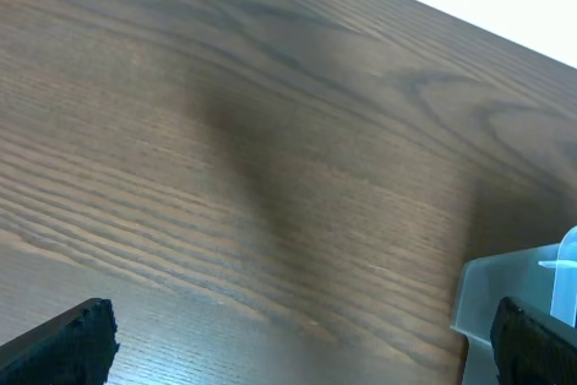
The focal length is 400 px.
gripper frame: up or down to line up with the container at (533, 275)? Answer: Down
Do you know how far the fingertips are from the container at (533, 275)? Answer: Approximately 237 mm
